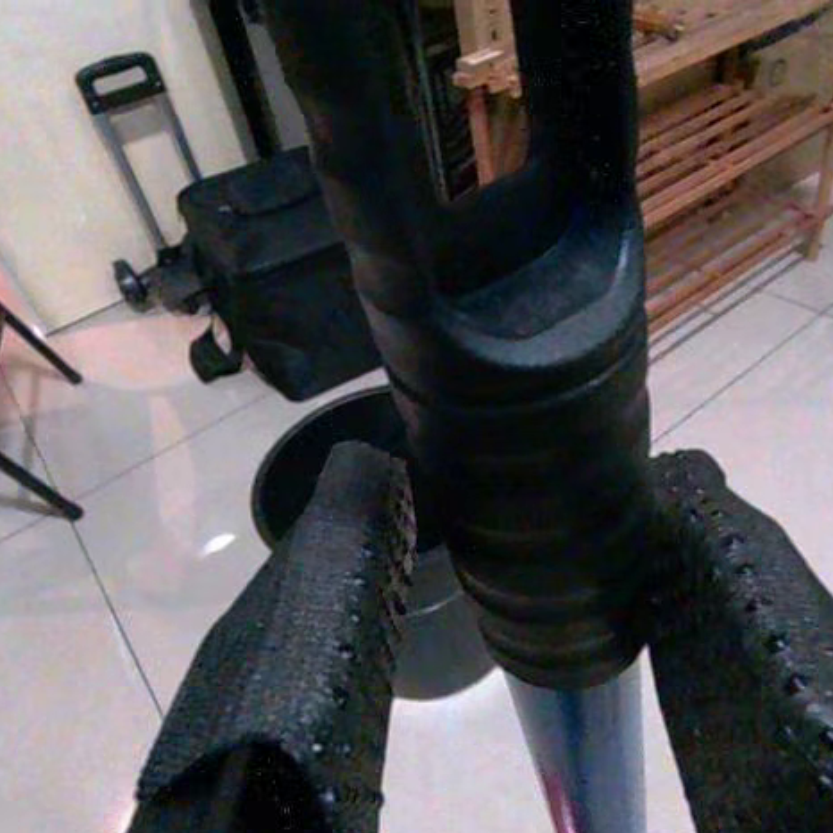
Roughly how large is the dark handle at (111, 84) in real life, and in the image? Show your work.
True size ≈ 14.1 cm
Edge pixels: (83, 95), (156, 67)
Size in the image = √((156 - 83)² + (95 - 67)²) = 78 px
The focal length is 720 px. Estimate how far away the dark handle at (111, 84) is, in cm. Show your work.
Distance = focal length · true size / size in the image = 720 · 14.1 / 78 = 130.2 cm
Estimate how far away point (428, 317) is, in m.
0.06
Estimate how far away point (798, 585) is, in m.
0.07
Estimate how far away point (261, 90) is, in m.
1.46
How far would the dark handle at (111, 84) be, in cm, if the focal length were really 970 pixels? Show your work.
Distance = focal length · true size / size in the image = 970 · 14.1 / 78 = 175.3 cm
